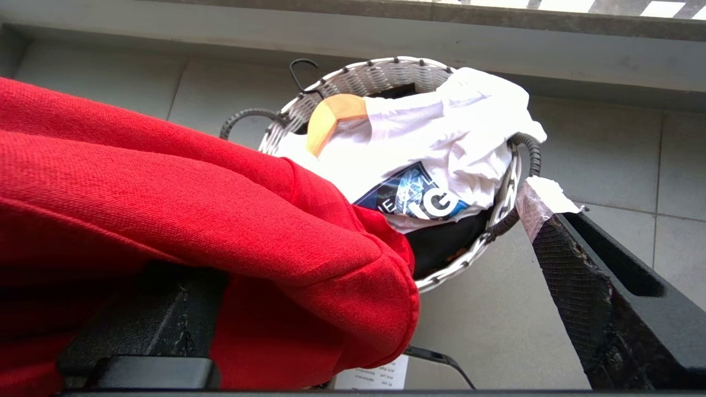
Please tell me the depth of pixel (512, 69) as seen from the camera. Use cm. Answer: Roughly 77.4cm.
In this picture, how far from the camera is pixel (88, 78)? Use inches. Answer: Roughly 43.1in.
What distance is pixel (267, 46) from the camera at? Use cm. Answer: Roughly 89.4cm.
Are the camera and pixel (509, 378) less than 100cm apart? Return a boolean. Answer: True
